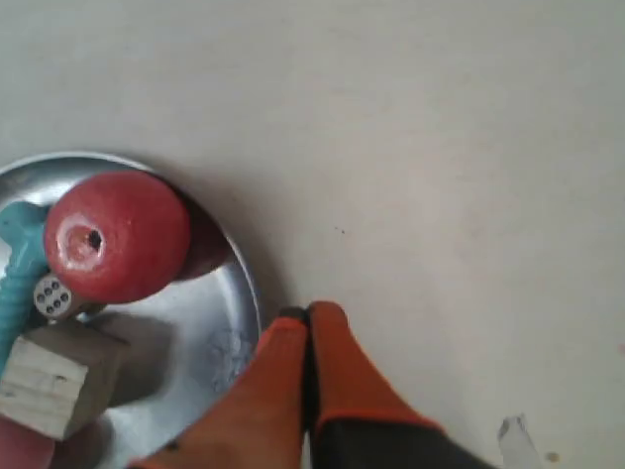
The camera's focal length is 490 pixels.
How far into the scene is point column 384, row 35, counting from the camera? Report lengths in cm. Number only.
31.5

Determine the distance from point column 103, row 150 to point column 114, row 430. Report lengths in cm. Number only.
18.8

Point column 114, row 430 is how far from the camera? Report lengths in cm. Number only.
32.9

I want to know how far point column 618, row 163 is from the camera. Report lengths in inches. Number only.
11.8

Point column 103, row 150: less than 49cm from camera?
yes

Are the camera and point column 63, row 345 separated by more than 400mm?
no

